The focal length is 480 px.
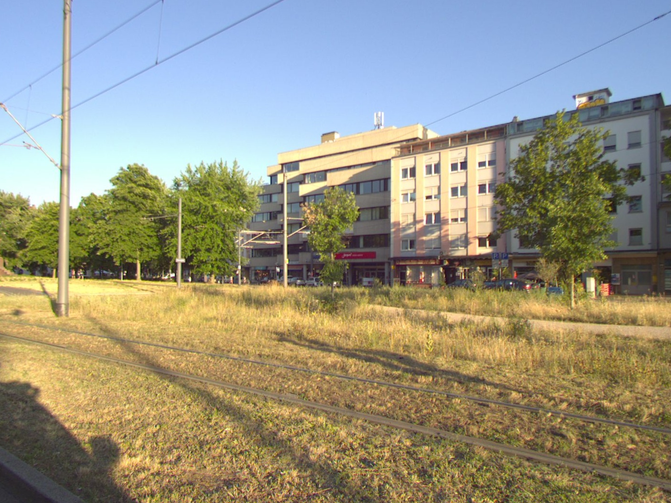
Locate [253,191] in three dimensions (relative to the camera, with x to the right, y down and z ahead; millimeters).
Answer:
(-10955, -7709, 62684)

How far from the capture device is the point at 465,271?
48.3 meters

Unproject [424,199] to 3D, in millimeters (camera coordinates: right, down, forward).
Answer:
(10865, -6208, 59817)

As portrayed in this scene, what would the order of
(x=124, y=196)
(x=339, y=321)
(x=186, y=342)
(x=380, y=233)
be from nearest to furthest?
(x=186, y=342) < (x=339, y=321) < (x=124, y=196) < (x=380, y=233)

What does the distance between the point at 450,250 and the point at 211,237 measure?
29512mm

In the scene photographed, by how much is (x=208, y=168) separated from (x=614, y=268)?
45.9 meters

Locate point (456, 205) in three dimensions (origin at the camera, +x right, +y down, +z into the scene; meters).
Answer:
(14.01, -5.14, 57.03)

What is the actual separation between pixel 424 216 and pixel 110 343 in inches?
2052

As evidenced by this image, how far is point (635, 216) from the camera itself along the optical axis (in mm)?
46587

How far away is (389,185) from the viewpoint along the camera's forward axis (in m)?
69.9

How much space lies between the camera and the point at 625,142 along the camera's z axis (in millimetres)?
47271

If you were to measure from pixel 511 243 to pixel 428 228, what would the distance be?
9.90 metres

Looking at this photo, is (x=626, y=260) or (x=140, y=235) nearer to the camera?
(x=626, y=260)

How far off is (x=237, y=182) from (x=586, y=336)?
5480cm

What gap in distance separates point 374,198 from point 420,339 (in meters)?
60.4

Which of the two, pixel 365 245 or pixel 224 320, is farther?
pixel 365 245

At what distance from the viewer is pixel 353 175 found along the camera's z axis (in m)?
72.6

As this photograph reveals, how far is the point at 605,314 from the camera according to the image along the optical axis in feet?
53.5

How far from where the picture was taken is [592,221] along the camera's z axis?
16.5 m

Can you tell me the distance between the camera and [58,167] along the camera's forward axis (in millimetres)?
16380

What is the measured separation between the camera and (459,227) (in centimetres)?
5668

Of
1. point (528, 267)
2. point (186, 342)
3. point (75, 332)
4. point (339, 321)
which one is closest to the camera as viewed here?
point (186, 342)

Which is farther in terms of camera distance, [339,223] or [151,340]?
[339,223]
